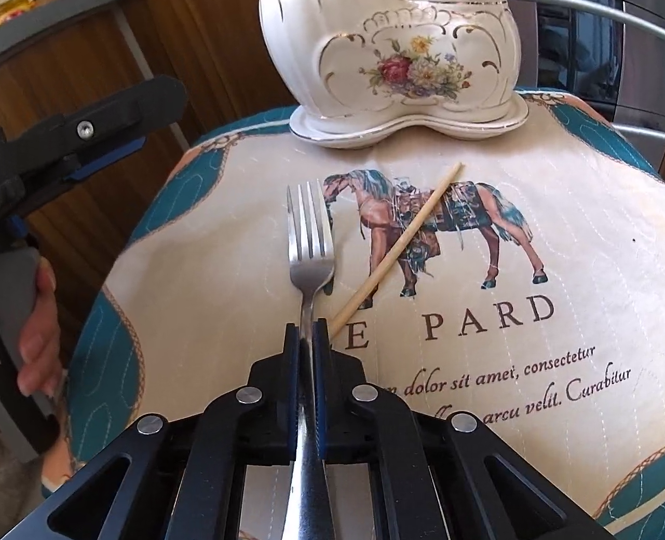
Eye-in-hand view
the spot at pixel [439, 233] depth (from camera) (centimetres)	16.0
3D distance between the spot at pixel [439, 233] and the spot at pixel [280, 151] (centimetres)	15.0
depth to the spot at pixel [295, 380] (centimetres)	9.0
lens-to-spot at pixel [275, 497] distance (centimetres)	9.6
